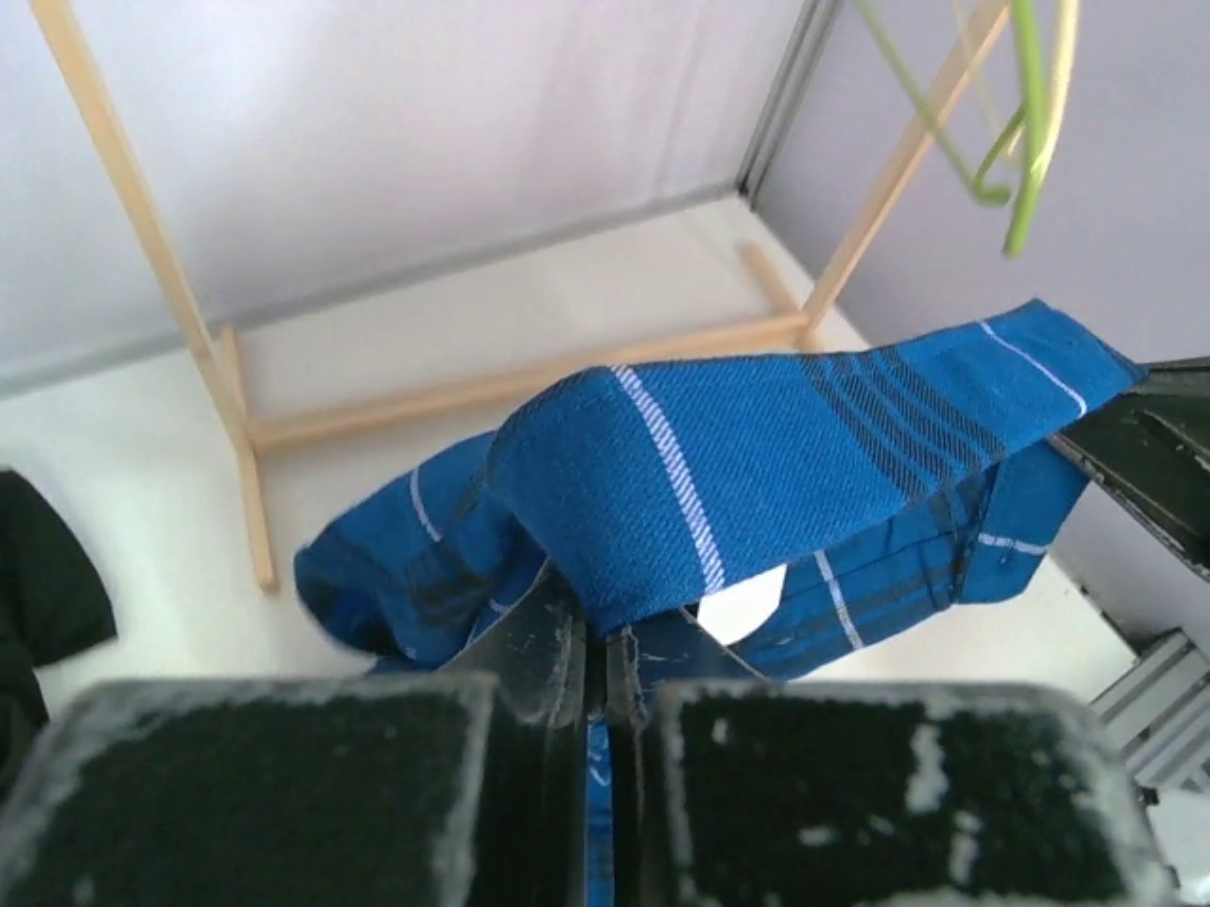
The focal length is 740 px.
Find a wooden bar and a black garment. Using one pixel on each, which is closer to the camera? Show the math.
Wooden bar: at (776, 331), depth ≈ 83.5 cm
Black garment: at (57, 615), depth ≈ 54.4 cm
Compare the depths: 54.4 < 83.5
Closer: black garment
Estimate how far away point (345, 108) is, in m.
0.64
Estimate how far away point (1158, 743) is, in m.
0.67
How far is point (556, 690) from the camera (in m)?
0.07
